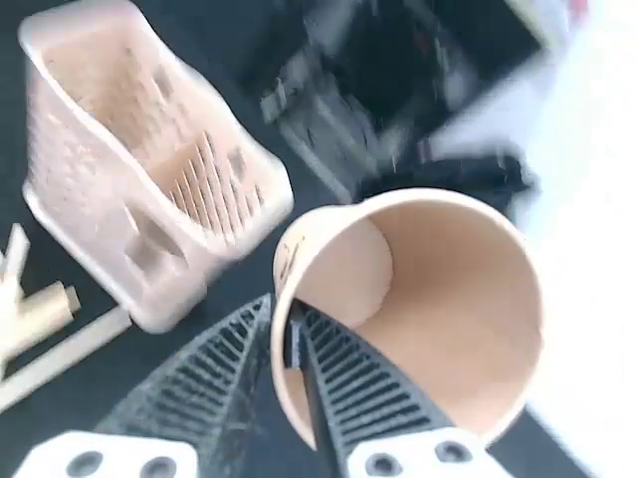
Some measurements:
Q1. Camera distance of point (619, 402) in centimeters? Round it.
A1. 70

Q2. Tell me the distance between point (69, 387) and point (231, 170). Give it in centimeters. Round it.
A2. 19

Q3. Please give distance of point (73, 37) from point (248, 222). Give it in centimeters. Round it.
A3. 15

